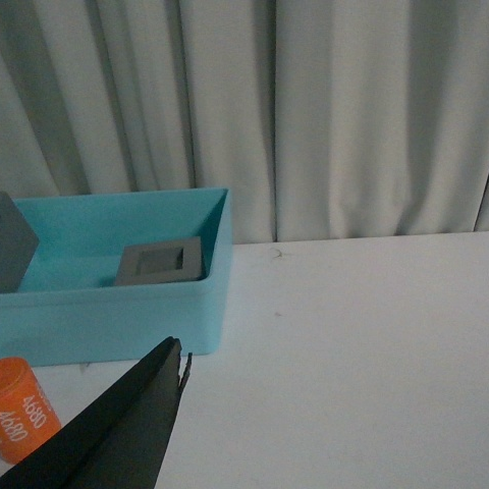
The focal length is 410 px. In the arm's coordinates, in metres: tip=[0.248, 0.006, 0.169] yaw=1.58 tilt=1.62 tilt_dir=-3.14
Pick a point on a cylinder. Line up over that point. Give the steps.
Cylinder: at (9, 409)
Going straight down, the gripper lands: below the picture
Gap right in the picture: about -0.236 m
Gap up in the picture: about 0.141 m
Picture right, in the arm's axes = (cos(yaw), sin(yaw)) = (cos(1.58), sin(1.58)) = (-0.009, 1.000)
Picture up, in the arm's axes = (-sin(yaw), cos(yaw)) = (-1.000, -0.009)
Move = gap right * picture right + gap up * picture up = -0.236 * (-0.009, 1.000) + 0.141 * (-1.000, -0.009) = (-0.139, -0.237) m
Target = tip + move = (0.248, 0.006) + (-0.139, -0.237) = (0.109, -0.231) m
Length of the move = sqrt((-0.139)^2 + (-0.237)^2) = 0.275 m
Lined up already (within 0.02 m)? 0.275 >= 0.02, so no
